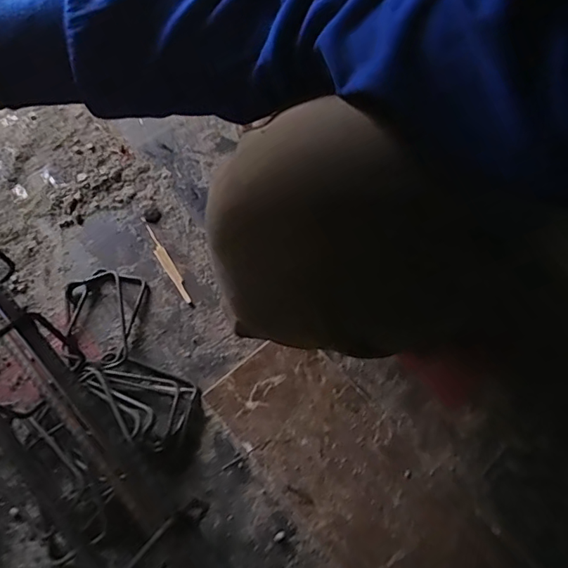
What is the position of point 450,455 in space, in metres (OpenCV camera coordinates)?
(0.176, 0.181, 0.521)

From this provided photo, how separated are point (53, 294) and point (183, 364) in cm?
18.2

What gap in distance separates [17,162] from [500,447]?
2.365ft

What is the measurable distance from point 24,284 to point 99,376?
18.2 centimetres

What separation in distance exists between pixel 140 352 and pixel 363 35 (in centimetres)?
43.0

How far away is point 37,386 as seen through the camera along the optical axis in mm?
545

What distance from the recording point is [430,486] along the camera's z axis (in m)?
0.501

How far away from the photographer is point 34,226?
2.111ft

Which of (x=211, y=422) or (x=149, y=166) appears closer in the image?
(x=211, y=422)

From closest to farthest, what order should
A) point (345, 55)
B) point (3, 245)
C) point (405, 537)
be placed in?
1. point (345, 55)
2. point (405, 537)
3. point (3, 245)

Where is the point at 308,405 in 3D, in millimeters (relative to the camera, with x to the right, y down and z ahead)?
(27, 133, 539)

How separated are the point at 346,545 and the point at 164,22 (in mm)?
465

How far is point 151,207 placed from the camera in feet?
2.184

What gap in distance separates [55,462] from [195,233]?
312mm

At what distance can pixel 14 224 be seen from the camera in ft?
2.121

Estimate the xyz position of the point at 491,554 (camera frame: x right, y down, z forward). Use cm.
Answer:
(20.1, 26.2, 47.7)

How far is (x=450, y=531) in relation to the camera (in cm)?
48.4

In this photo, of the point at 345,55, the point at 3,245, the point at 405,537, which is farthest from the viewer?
the point at 3,245

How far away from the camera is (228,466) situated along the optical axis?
510mm

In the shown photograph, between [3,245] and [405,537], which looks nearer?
[405,537]

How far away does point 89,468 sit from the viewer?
1.583ft

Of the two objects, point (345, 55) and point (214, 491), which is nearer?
point (345, 55)

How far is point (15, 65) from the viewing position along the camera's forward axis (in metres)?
0.321
